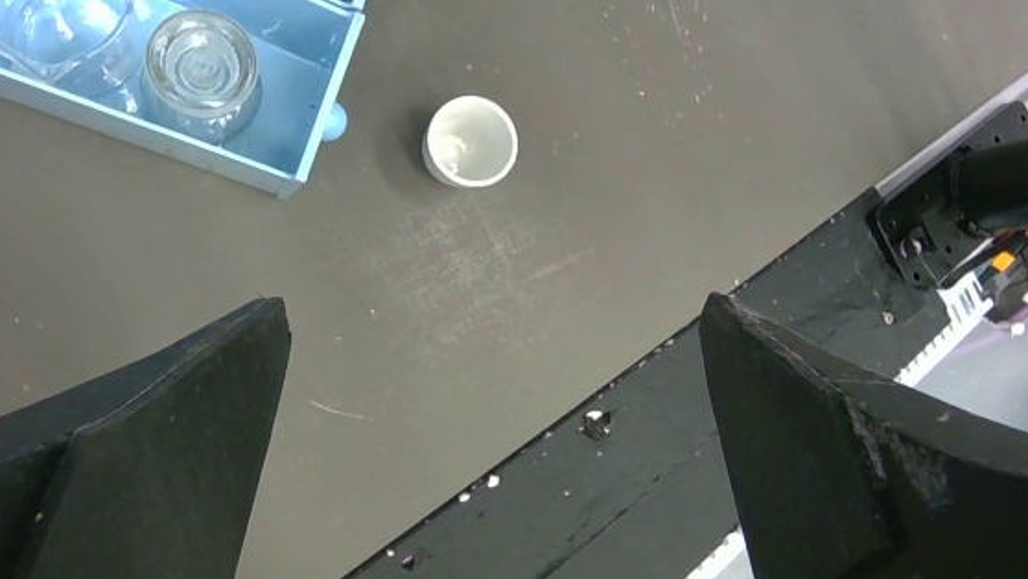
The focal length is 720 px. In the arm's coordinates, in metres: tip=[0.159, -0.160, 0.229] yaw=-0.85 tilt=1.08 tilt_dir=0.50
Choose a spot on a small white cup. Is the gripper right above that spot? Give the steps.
Small white cup: pixel (470, 139)
Where the gripper would land: (325, 332)
Error right in the picture ≈ 0.068 m
Error up in the picture ≈ 0.099 m
Picture right, in the arm's axes = (cos(yaw), sin(yaw)) = (cos(-0.85), sin(-0.85)) = (0.660, -0.751)
Picture up, in the arm's axes = (-sin(yaw), cos(yaw)) = (0.751, 0.660)
Move = error right * picture right + error up * picture up = 0.068 * (0.660, -0.751) + 0.099 * (0.751, 0.660) = (0.119, 0.014) m
Target = tip + move = (0.159, -0.160) + (0.119, 0.014) = (0.278, -0.146) m
Length of the move = sqrt(0.119^2 + 0.014^2) = 0.120 m
Lined up (within 0.02 m)? 0.120 >= 0.02, so no
